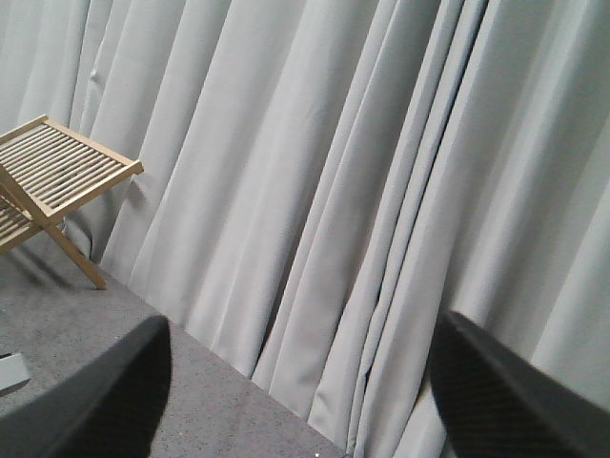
In this image, the depth of pixel (232, 308) is roughly 33.4 inches.
In this image, the depth of pixel (117, 210) is roughly 42.1 inches.
In this image, the depth of pixel (151, 90) is roughly 40.2 inches.
In this image, the depth of pixel (585, 114) is roughly 23.2 inches.
In this image, the depth of pixel (126, 435) is roughly 3.4 inches.
In this image, the depth of pixel (202, 394) is roughly 28.6 inches.
